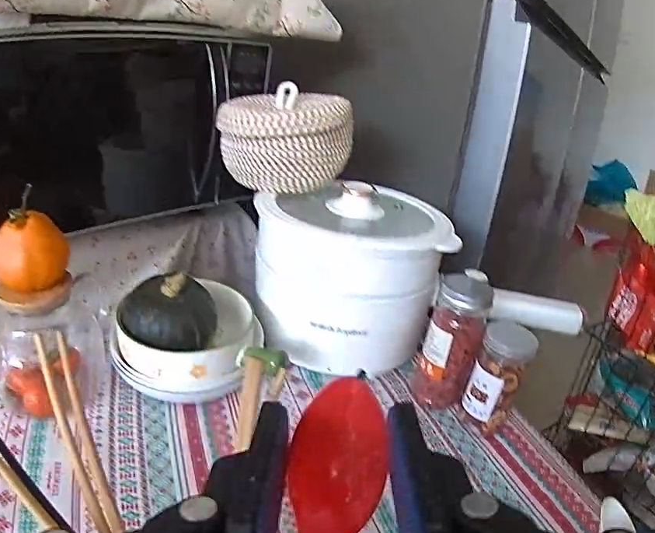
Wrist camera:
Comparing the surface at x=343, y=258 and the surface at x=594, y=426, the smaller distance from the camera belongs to the surface at x=343, y=258.
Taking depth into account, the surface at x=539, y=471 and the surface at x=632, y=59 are 112 inches apart.
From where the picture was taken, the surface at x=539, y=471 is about 17 inches away.
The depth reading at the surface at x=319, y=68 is 33 inches.
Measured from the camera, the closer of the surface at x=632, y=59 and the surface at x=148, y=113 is the surface at x=148, y=113.
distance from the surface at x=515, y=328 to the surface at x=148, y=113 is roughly 20 inches
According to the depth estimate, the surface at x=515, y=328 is 19 inches from the camera.
